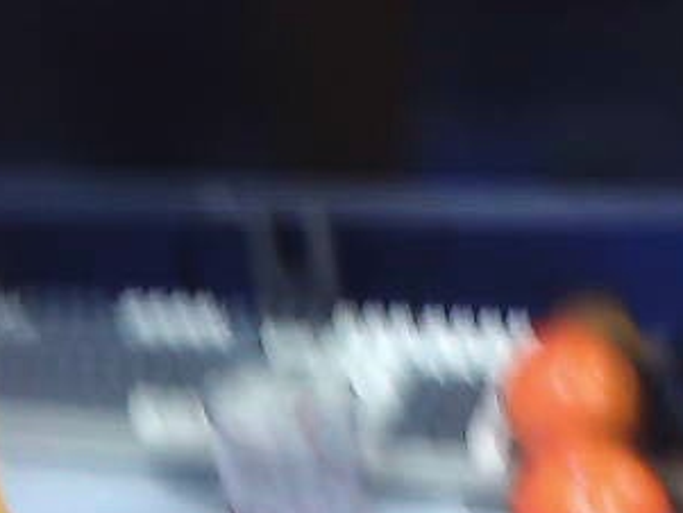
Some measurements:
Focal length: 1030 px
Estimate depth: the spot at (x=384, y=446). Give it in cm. 59 centimeters.
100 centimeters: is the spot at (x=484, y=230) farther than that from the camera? No.
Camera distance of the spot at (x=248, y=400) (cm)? 58 centimeters.
